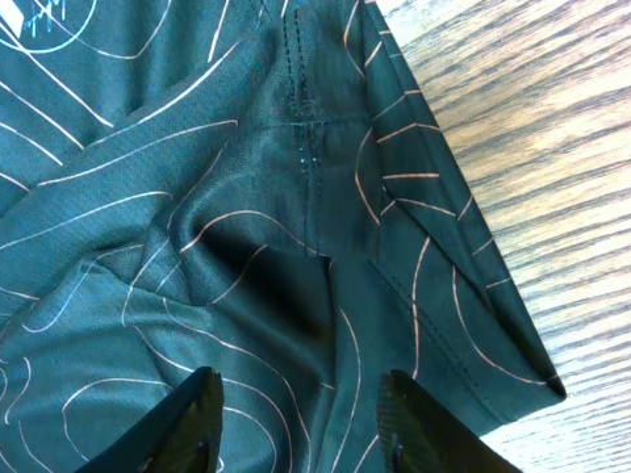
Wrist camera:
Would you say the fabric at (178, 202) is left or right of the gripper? The fabric at (178, 202) is positioned to the gripper's left.
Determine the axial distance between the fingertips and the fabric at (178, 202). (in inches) For the fingertips to be even with the fabric at (178, 202), the arm must advance 2.0 in.
